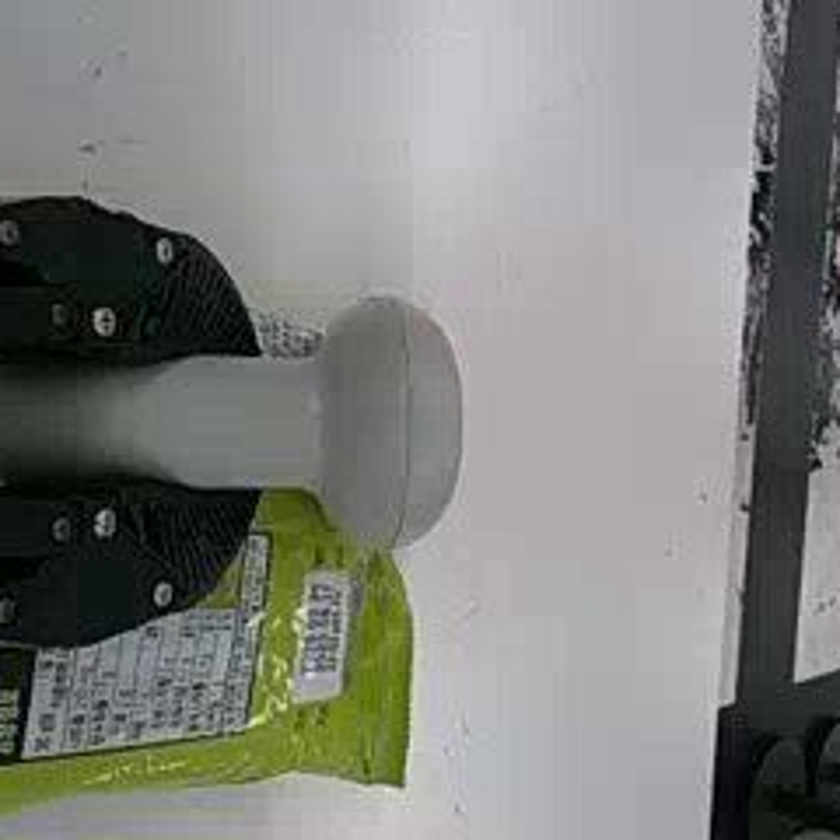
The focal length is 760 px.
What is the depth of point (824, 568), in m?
2.298
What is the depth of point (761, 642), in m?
2.052
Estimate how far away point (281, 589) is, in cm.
22.8
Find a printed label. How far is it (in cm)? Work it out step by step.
Location: (323, 635)
Opposite edges: (317, 696), (330, 571)
Apparent size = √((330 − 317)² + (696 − 571)²) = 126 px
Physical size ≈ 3.9 cm
Depth = focal length × physical size / apparent size = 760 × 3.9 / 126 = 23.5 cm
